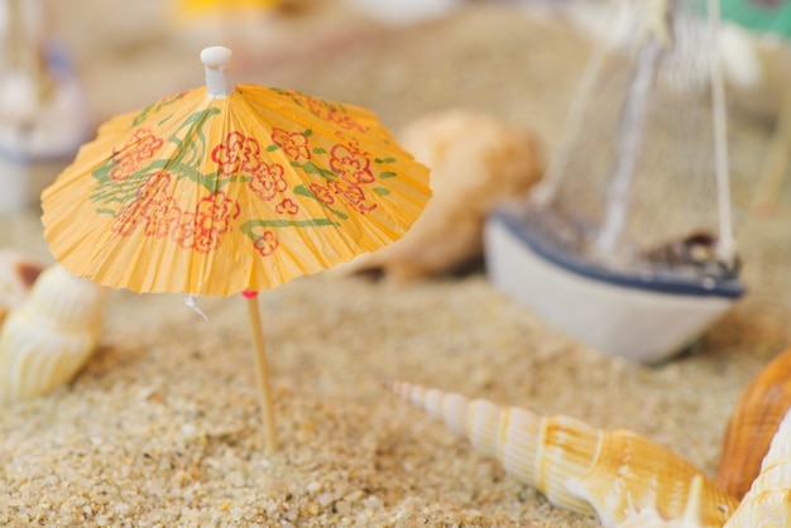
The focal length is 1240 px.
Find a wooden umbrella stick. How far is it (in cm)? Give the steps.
Location: (262, 372)
Opposite edges: (252, 292), (272, 452)
Span in pixels = √((272 − 252)² + (452 − 292)²) = 161 px
True span ≈ 4.1 cm
Depth = focal length × true span ÷ span in pixels = 1240 × 4.1 ÷ 161 = 31.6 cm
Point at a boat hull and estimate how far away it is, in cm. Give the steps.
Location: (603, 297)
Opposite edges: (487, 259), (704, 330)
Span in pixels = √((704 − 487)² + (330 − 259)²) = 228 px
True span ≈ 7.3 cm
Depth = focal length × true span ÷ span in pixels = 1240 × 7.3 ÷ 228 = 39.7 cm
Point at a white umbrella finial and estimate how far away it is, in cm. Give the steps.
Location: (217, 71)
Opposite edges: (215, 46), (220, 96)
Span in pixels = √((220 − 215)² + (96 − 46)²) = 50 px
True span ≈ 1.1 cm
Depth = focal length × true span ÷ span in pixels = 1240 × 1.1 ÷ 50 = 27.3 cm
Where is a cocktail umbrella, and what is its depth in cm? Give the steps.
Location: (231, 195)
Opposite edges: (46, 214), (425, 172)
Span in pixels = √((425 − 46)² + (214 − 172)²) = 381 px
True span ≈ 8.5 cm
Depth = focal length × true span ÷ span in pixels = 1240 × 8.5 ÷ 381 = 27.7 cm
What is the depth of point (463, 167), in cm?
46.8
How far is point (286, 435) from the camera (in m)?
0.33
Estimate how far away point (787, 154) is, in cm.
52.2
